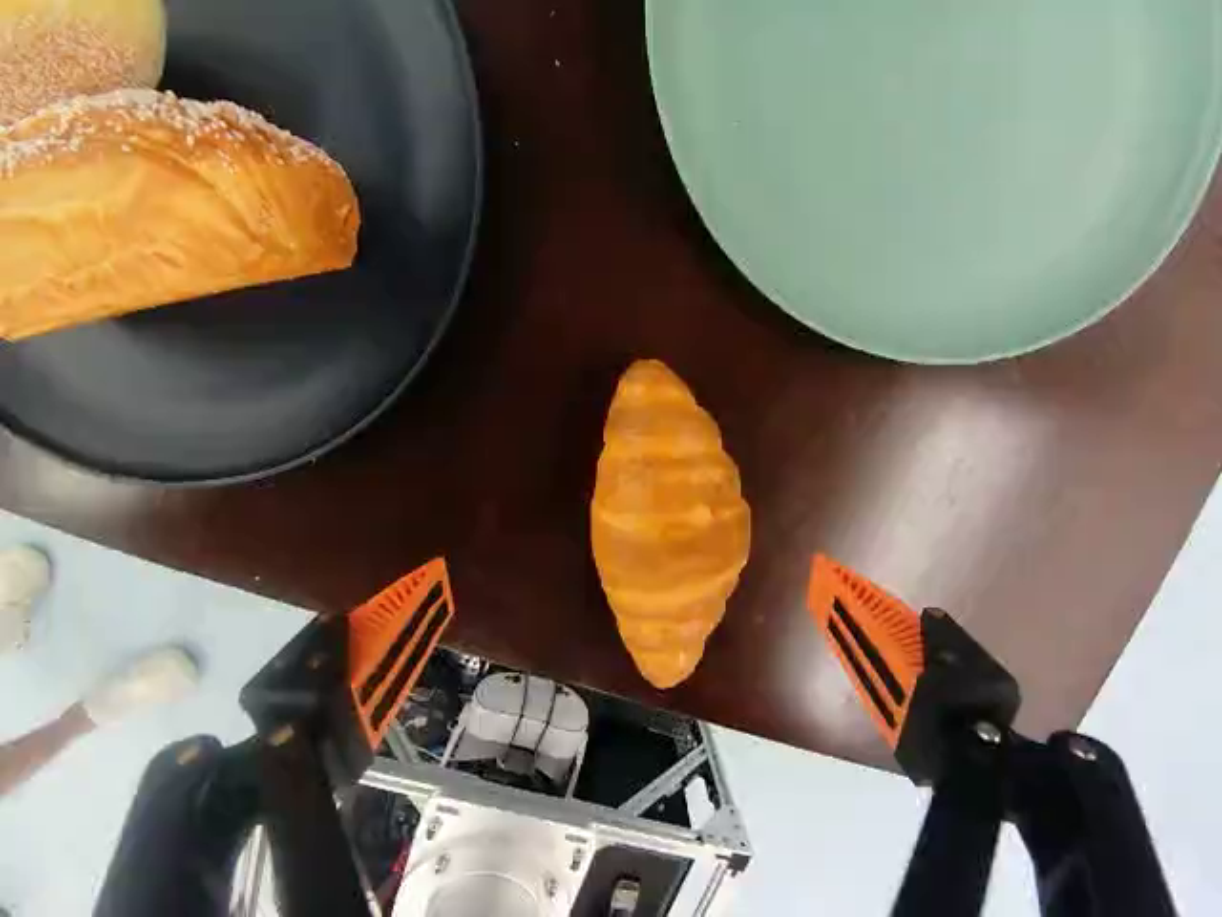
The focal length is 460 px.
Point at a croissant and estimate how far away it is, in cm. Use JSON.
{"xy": [669, 511], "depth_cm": 17.5}
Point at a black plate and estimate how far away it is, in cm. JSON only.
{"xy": [235, 386], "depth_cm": 19.3}
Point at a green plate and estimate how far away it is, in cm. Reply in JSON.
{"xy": [944, 180], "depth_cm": 19.3}
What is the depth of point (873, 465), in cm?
22.3
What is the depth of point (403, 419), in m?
0.21
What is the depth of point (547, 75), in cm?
18.3
